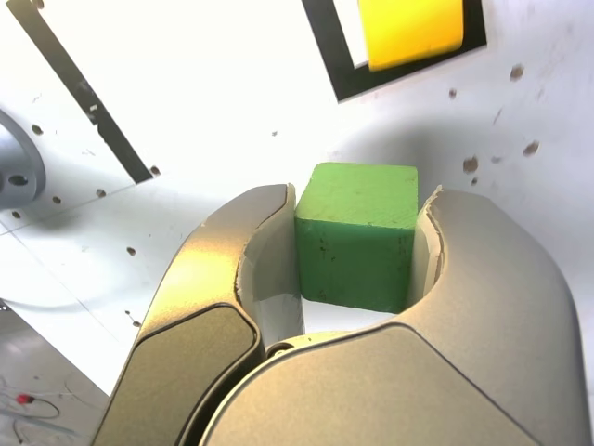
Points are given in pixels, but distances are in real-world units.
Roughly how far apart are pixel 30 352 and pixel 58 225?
2.115m

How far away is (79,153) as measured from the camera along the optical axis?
0.309 m

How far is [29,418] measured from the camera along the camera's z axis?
2.390 meters

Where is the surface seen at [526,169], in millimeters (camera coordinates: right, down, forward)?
(168, -39, 260)

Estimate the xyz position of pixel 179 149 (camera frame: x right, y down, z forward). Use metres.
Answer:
(-0.093, -0.060, 0.292)

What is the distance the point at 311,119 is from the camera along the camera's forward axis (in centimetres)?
26.3

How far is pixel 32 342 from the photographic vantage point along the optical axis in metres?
1.897

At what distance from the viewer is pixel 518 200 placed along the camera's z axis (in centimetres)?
27.4

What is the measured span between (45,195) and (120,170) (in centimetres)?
9.1

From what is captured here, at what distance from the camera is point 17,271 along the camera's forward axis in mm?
411

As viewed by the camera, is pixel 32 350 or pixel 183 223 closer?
pixel 183 223

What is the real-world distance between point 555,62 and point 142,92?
0.279 m

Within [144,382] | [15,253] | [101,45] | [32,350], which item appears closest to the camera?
[144,382]

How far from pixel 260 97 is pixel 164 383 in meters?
0.230

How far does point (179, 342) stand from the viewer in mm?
68

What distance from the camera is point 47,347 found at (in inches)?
74.31

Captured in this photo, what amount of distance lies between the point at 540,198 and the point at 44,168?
415 mm

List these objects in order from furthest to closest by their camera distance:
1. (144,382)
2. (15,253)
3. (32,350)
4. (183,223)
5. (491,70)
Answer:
1. (32,350)
2. (15,253)
3. (183,223)
4. (491,70)
5. (144,382)

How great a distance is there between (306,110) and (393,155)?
73 millimetres

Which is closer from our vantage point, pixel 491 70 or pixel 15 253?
pixel 491 70

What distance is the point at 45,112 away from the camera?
0.292 metres

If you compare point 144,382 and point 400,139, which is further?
point 400,139

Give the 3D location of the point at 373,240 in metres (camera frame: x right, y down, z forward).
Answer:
(0.024, 0.005, 0.108)
